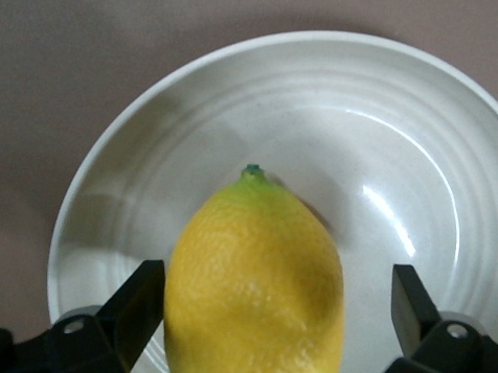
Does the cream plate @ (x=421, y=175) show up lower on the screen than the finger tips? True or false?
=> False
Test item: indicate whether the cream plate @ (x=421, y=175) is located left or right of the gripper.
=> Right
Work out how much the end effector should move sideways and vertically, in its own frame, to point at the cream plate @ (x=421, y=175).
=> Right 6.0 centimetres and up 4.3 centimetres
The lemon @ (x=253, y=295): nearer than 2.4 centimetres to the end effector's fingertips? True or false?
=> False
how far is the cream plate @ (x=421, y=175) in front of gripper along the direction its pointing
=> 1.2 centimetres
